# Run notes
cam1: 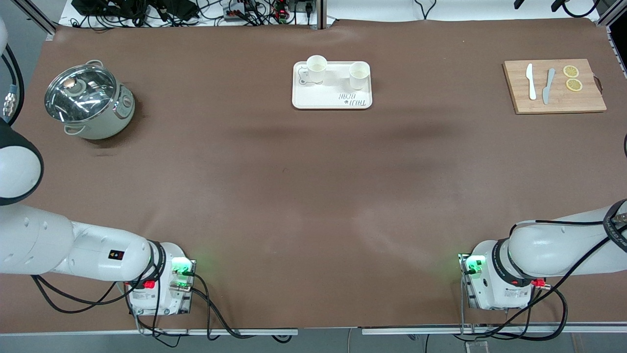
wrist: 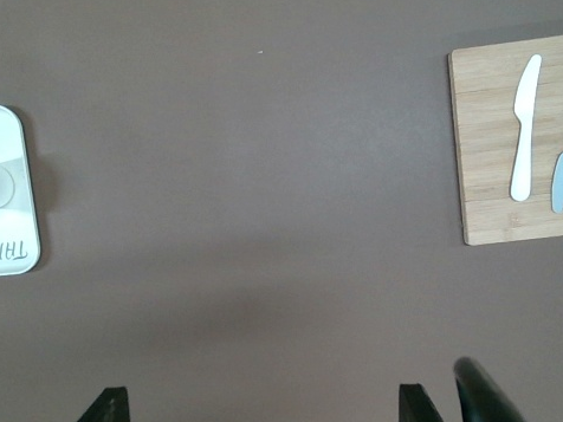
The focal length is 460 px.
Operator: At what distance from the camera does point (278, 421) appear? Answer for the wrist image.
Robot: ~602 millimetres.
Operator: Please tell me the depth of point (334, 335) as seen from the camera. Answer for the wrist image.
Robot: ~589 millimetres.
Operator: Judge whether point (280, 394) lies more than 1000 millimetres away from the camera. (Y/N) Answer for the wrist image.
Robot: N.
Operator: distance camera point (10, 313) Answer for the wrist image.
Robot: ~620 millimetres.
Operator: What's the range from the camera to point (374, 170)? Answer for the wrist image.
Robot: ~572 millimetres.
